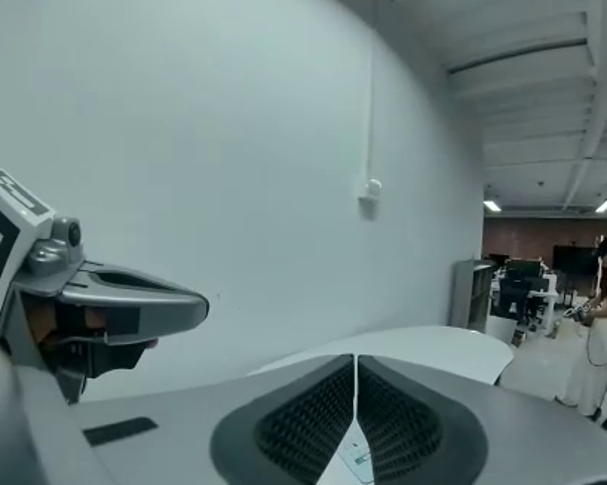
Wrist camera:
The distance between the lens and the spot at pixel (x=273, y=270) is 2.2 feet.
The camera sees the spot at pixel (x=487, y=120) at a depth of 5.8 feet.
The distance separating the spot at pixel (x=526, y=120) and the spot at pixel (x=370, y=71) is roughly 7.3 feet.
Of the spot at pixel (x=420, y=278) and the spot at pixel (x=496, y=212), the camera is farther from the spot at pixel (x=496, y=212).
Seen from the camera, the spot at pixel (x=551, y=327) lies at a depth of 7.7 feet.
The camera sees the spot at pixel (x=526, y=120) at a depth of 4.9 feet.
